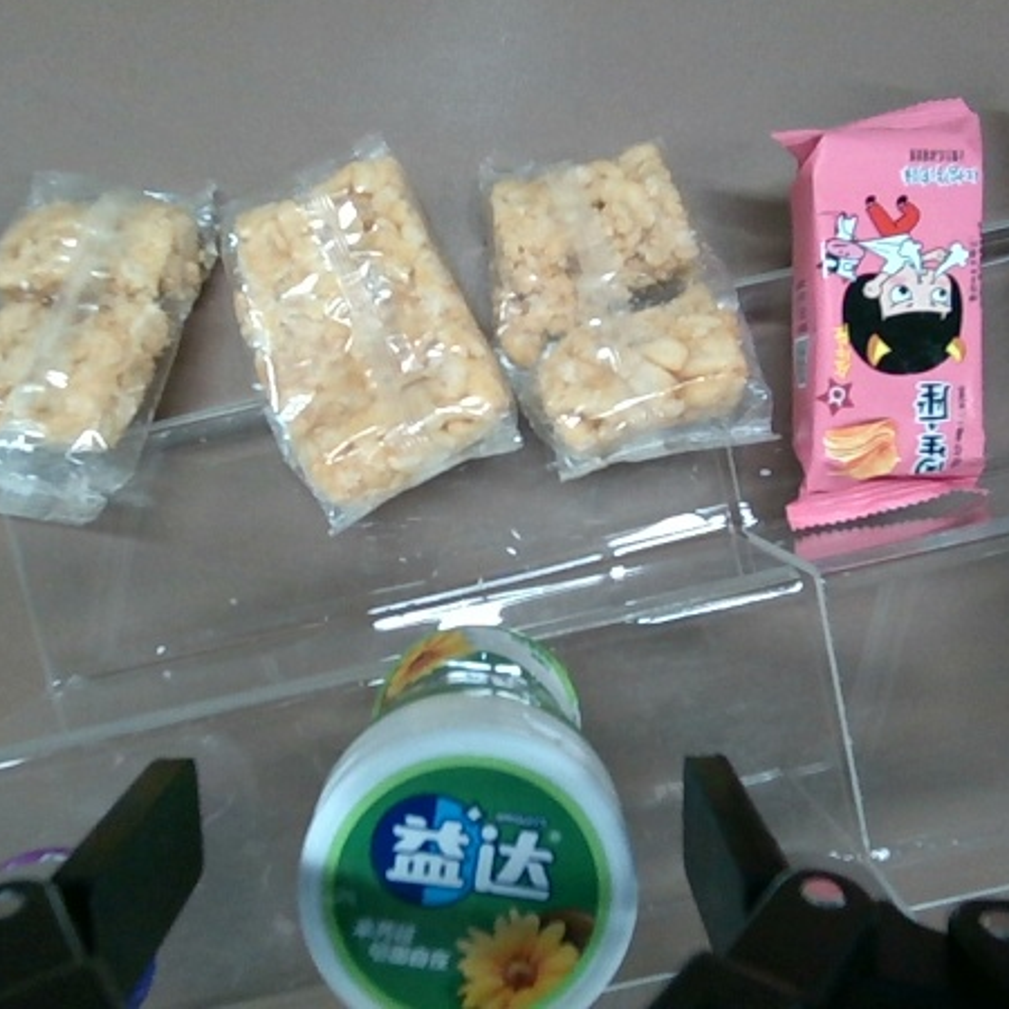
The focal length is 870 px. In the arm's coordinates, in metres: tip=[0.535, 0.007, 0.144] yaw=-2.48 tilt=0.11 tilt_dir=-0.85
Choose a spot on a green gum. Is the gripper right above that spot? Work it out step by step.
Green gum: pixel (467, 857)
Where the gripper would land: (448, 769)
Error right in the image ≈ 0.004 m
Error up in the image ≈ -0.006 m
Image right, in the arm's axes = (cos(yaw), sin(yaw)) = (cos(-2.48), sin(-2.48)) = (-0.789, -0.614)
Image up, in the arm's axes = (-sin(yaw), cos(yaw)) = (0.614, -0.789)
Move = error right × image right + error up × image up = 0.004 × (-0.789, -0.614) + (-0.006) × (0.614, -0.789) = (-0.007, 0.002) m
Goal = tip + move = (0.535, 0.007) + (-0.007, 0.002) = (0.528, 0.009) m
Distance to move = √((-0.007)² + 0.002²) = 0.007 m
Lined up (within 0.02 m)? 0.007 < 0.02, so yes
